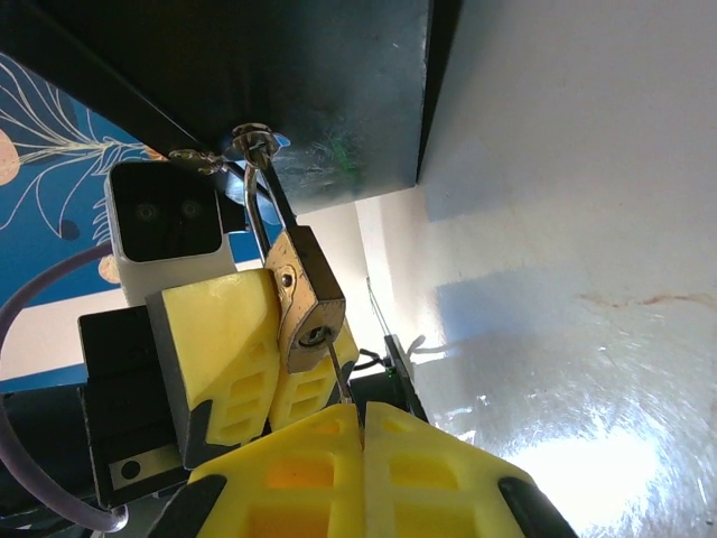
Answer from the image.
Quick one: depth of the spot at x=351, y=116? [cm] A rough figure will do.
Approximately 15 centimetres.
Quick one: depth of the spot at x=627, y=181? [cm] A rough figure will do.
Approximately 8 centimetres.
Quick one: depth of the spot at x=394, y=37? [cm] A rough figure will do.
Approximately 11 centimetres.
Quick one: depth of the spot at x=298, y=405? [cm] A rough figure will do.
Approximately 14 centimetres.
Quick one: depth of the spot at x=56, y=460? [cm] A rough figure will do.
Approximately 19 centimetres.
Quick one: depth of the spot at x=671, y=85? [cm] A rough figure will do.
Approximately 6 centimetres.
